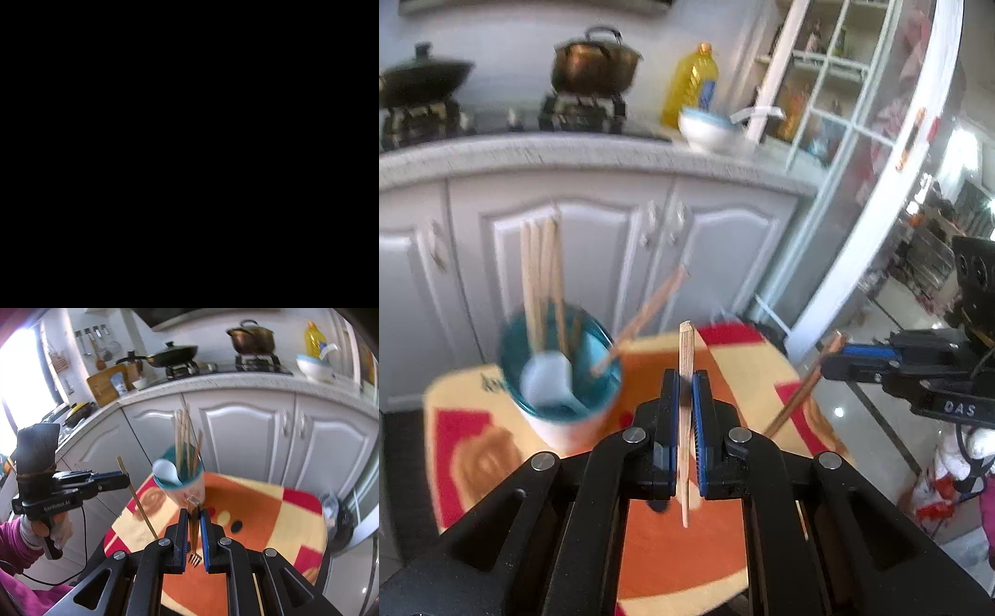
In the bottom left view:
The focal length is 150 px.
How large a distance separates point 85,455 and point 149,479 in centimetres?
43.9

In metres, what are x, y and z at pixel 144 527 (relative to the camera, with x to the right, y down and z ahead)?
(-0.138, 0.149, 0.395)

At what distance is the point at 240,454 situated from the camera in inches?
25.99

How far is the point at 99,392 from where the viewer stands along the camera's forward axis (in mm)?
789

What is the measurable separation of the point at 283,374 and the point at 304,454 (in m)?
0.332

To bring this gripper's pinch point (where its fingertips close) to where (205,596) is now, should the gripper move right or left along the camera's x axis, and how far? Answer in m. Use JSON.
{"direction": "right", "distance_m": 0.029}

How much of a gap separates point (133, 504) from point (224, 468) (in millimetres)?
511

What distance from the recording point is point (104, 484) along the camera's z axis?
15.2 cm

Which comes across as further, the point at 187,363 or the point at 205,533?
the point at 187,363

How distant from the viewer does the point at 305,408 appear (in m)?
0.349

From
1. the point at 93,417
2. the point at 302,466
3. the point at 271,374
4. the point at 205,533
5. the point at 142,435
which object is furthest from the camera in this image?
the point at 142,435

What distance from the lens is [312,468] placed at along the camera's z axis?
493 mm

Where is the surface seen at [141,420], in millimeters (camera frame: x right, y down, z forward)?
(-291, -327, 778)

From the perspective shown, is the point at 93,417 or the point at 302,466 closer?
the point at 302,466

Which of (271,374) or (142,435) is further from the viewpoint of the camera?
(142,435)

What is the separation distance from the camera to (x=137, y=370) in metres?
0.843

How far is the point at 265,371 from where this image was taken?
15.35 inches

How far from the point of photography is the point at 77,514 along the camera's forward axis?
2.048 ft

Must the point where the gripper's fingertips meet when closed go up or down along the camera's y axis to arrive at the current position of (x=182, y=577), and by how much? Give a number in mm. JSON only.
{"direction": "down", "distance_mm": 193}

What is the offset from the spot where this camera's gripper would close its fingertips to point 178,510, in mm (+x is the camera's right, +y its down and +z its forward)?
(-36, 62, 279)

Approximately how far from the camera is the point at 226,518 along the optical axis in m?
0.352

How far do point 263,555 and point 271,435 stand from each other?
560 millimetres

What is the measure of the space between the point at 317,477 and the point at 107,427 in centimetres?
114.0

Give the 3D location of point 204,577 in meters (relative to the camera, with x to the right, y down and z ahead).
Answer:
(0.029, 0.221, 0.262)

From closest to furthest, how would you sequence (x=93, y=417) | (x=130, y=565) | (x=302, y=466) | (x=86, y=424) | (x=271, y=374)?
(x=130, y=565) → (x=271, y=374) → (x=302, y=466) → (x=86, y=424) → (x=93, y=417)

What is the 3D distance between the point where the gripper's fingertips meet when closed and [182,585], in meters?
0.244

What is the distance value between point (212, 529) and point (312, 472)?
693 mm
